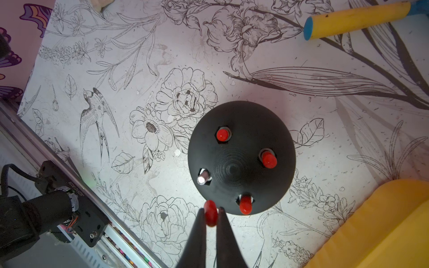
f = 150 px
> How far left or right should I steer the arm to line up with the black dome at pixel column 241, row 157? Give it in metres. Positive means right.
0.025
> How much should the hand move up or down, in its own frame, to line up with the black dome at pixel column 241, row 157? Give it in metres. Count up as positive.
0.015
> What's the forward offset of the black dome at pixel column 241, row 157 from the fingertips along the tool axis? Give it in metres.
0.038
